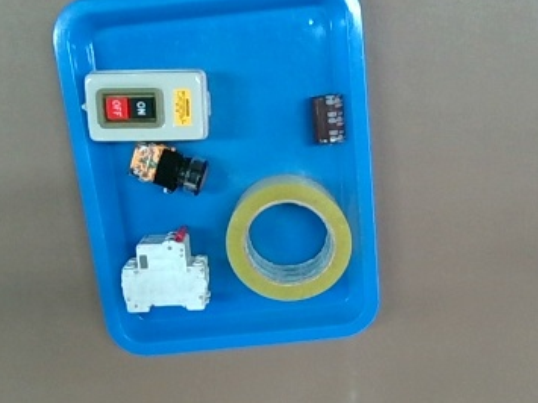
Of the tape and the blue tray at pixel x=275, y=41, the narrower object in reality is the tape.
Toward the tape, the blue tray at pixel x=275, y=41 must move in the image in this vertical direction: down.
